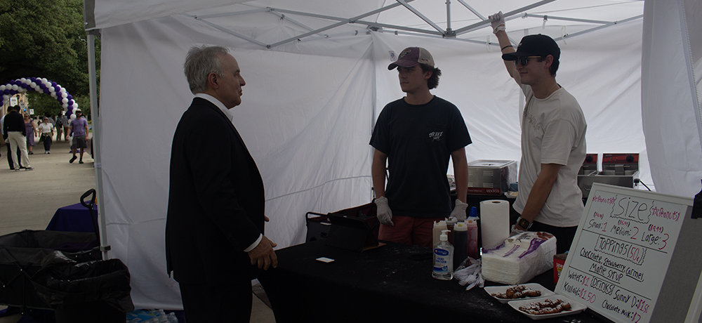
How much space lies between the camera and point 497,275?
4.87 ft

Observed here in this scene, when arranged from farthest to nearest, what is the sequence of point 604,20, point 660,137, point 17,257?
point 604,20 > point 17,257 > point 660,137

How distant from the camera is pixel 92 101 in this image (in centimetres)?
261

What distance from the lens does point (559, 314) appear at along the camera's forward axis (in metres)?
1.22

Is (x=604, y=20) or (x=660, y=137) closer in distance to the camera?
(x=660, y=137)

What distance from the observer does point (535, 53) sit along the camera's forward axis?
1853 millimetres

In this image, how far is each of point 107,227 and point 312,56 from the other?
2344mm

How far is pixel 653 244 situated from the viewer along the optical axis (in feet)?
3.80

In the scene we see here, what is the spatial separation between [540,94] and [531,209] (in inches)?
21.1

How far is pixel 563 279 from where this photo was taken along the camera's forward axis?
1.36 meters

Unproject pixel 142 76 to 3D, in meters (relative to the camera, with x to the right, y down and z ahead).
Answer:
(-1.46, -0.60, 2.90)

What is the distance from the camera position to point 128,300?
8.61 ft

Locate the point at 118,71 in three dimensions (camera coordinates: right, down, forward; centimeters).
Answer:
(-156, -60, 277)

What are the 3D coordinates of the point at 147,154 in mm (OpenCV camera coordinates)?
(-1450, -47, 2947)

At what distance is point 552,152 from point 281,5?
260 centimetres

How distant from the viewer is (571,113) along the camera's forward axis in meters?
1.79

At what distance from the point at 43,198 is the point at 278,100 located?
6375 millimetres

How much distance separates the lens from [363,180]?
16.4 feet

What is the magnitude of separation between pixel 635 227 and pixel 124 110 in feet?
9.58

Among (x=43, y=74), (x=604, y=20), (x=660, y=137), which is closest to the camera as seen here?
(x=660, y=137)

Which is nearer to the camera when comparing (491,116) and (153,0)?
(153,0)

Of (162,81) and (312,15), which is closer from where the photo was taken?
(162,81)

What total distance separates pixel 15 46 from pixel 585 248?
78.1 ft
